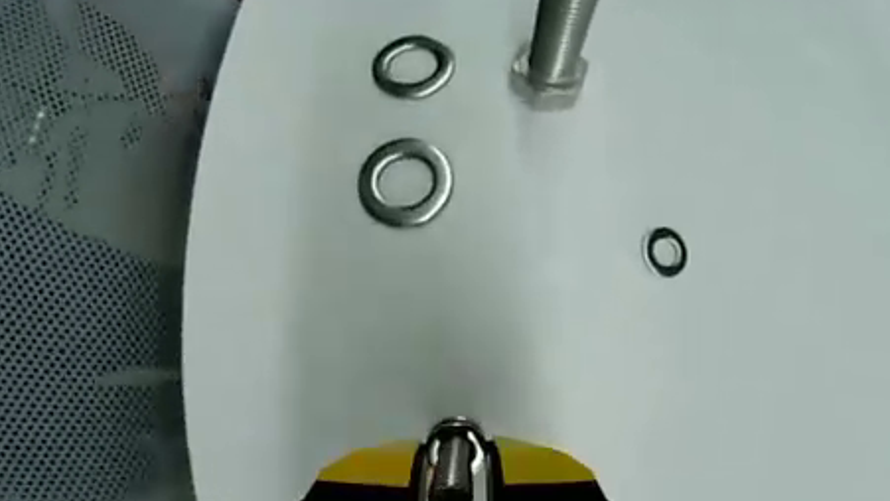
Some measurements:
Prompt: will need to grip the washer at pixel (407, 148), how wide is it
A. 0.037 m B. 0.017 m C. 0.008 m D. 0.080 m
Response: A

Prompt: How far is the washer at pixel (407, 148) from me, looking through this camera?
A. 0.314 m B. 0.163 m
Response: B

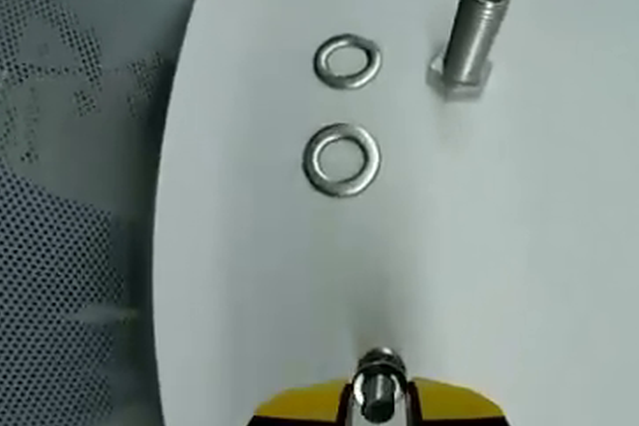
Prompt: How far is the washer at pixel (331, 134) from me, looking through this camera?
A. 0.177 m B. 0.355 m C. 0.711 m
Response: A

